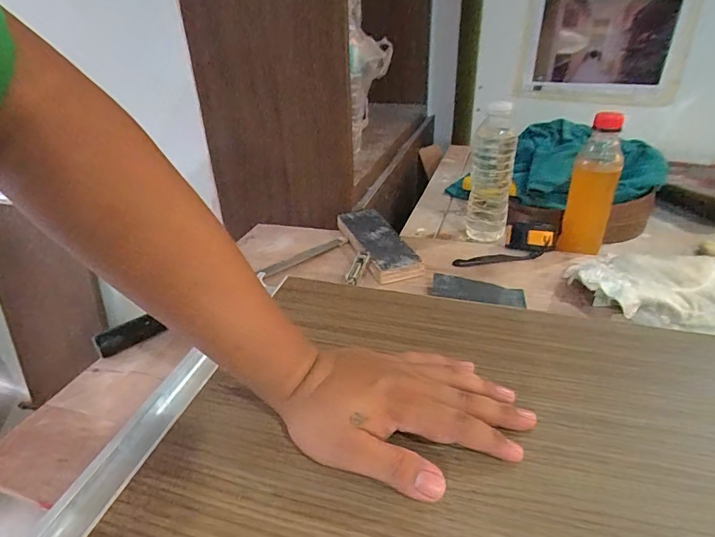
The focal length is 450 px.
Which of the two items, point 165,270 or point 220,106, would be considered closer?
point 165,270

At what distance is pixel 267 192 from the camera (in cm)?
81.8

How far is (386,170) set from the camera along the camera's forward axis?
0.910 meters

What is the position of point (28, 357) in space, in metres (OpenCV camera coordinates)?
(-0.818, 0.222, 1.109)

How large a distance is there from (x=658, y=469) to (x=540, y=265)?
29.6cm

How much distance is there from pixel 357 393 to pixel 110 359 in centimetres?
28.1

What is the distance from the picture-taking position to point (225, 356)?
30.1 cm

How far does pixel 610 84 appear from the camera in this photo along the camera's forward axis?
0.924 meters

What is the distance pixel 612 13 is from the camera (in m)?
0.860

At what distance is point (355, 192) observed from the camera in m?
0.752

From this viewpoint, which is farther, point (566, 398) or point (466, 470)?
point (566, 398)

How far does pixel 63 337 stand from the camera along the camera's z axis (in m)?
1.057

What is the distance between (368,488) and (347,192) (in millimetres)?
536

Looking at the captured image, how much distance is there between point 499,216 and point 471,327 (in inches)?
10.32

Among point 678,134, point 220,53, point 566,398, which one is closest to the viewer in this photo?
point 566,398

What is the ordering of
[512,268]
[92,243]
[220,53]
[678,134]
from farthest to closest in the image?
[678,134], [220,53], [512,268], [92,243]

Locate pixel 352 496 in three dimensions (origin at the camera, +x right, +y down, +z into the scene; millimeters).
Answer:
(-3, 145, 284)

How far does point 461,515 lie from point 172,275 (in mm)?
229

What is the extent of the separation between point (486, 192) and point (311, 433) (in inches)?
17.69

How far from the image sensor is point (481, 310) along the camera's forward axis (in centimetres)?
42.9

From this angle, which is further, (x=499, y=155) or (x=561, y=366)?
(x=499, y=155)

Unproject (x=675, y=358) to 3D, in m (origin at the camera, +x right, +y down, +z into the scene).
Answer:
(0.259, 0.073, 0.363)

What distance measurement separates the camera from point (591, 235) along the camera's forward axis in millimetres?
572
